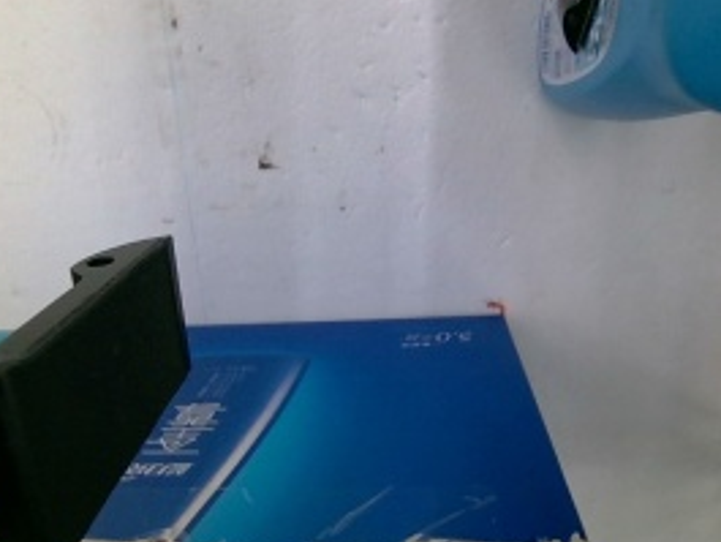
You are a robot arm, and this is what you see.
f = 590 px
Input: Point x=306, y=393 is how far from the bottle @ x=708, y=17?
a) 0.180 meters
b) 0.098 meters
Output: a
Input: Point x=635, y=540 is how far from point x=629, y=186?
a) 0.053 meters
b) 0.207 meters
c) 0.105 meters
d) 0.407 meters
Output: b
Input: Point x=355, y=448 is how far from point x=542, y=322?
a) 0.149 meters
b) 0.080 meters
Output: a
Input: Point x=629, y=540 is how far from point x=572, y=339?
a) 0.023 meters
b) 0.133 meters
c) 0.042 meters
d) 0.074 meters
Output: b
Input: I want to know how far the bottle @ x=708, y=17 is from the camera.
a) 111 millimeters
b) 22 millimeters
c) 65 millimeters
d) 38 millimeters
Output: a
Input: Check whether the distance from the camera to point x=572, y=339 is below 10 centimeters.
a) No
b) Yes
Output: a
